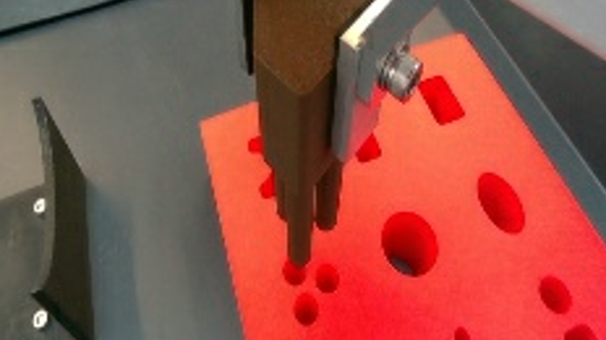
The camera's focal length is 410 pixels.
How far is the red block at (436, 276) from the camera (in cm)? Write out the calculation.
Physical size ≈ 23.0 cm
Edges: (241, 319), (598, 241)
Apparent size = √((598 − 241)² + (319 − 241)²) = 365 px
Distance from the camera = focal length × physical size ÷ apparent size = 410 × 23.0 ÷ 365 = 25.8 cm
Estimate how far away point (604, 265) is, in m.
0.252
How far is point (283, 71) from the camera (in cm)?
12.1
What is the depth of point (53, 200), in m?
0.275
